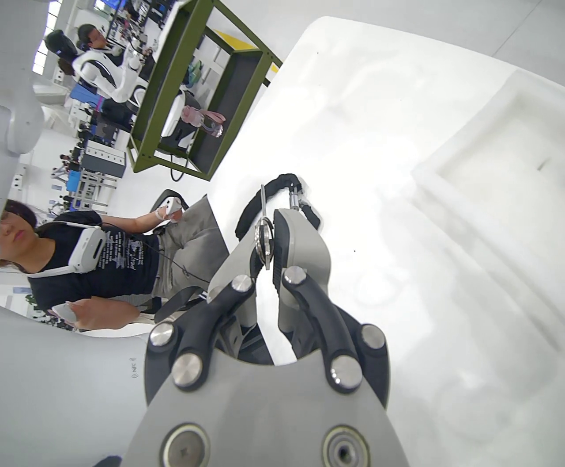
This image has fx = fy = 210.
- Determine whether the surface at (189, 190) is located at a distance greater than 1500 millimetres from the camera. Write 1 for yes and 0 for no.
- 1
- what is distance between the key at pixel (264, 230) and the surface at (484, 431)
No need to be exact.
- Roughly 350 millimetres in a straight line.
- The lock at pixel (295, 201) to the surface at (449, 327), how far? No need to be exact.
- approx 297 millimetres
